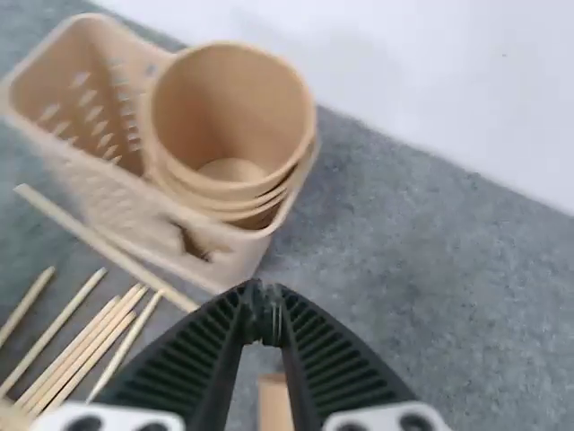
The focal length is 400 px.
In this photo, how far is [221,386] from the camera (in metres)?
0.094

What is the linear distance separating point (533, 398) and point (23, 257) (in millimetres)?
433

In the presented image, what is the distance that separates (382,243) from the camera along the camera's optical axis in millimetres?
370

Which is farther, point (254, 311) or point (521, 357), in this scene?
point (521, 357)

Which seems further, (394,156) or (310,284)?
(394,156)

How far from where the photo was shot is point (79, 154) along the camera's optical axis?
202 mm

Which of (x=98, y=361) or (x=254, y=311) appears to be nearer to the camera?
(x=254, y=311)

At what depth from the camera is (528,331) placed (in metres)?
0.370

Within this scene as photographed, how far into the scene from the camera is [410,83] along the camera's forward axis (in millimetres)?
366

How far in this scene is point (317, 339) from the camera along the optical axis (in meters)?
0.103

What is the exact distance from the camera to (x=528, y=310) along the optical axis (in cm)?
37.8

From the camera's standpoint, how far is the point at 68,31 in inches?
8.10

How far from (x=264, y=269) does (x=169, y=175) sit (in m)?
0.174

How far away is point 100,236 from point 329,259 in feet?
0.618

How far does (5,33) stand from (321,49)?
28.7 centimetres

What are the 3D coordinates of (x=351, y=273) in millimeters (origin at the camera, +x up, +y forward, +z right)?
(-51, 355, 48)

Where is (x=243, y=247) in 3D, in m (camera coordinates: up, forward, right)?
(-0.017, 0.221, -0.029)
